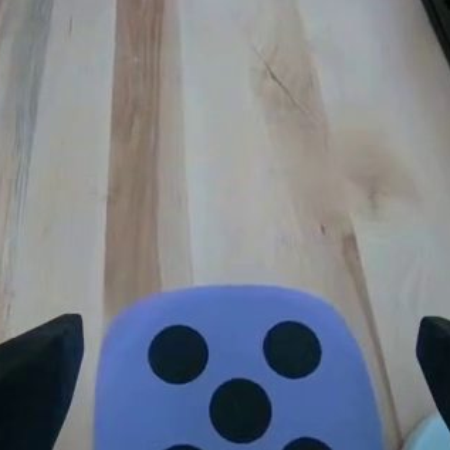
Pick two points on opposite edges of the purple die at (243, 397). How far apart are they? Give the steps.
Physical span: about 7.8 cm
Opposite edges: (95, 397), (374, 397)
Apparent span = 374 - 95 = 279 px
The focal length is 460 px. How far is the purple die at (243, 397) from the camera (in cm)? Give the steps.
Depth = focal length * physical span / apparent span = 460 * 7.8 / 279 = 12.9 cm
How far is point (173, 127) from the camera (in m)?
0.275
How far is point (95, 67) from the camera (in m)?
0.294
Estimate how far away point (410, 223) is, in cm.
25.3
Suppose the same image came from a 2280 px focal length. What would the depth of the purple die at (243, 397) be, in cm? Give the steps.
Depth = focal length * physical span / apparent span = 2280 * 7.8 / 279 = 63.7 cm
